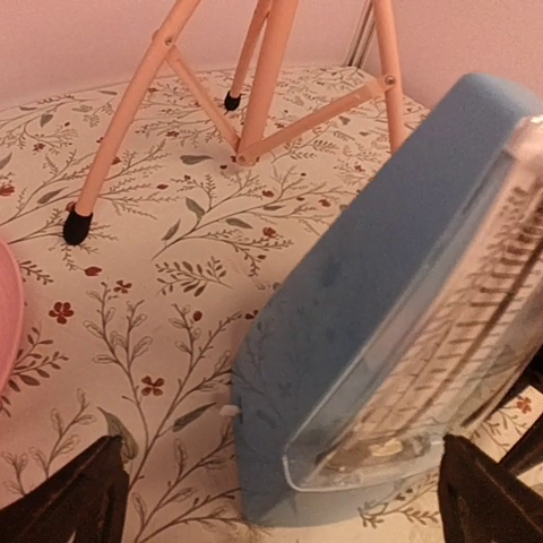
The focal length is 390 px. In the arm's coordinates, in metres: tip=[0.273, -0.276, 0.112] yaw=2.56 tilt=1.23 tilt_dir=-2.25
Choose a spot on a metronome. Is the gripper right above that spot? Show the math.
Metronome: pixel (375, 283)
Where the gripper would land: (227, 511)
Offset right in the picture ~ 0.017 m
Offset up in the picture ~ 0.038 m
Picture right, in the arm's axes = (cos(yaw), sin(yaw)) = (cos(2.56), sin(2.56)) = (-0.836, 0.549)
Picture up, in the arm's axes = (-sin(yaw), cos(yaw)) = (-0.549, -0.836)
Move = offset right * picture right + offset up * picture up = 0.017 * (-0.836, 0.549) + 0.038 * (-0.549, -0.836) = (-0.035, -0.022) m
Goal = tip + move = (0.273, -0.276) + (-0.035, -0.022) = (0.238, -0.298) m
Length of the move = sqrt((-0.035)**2 + (-0.022)**2) = 0.041 m
Lined up (within 0.02 m)? 0.041 >= 0.02, so no
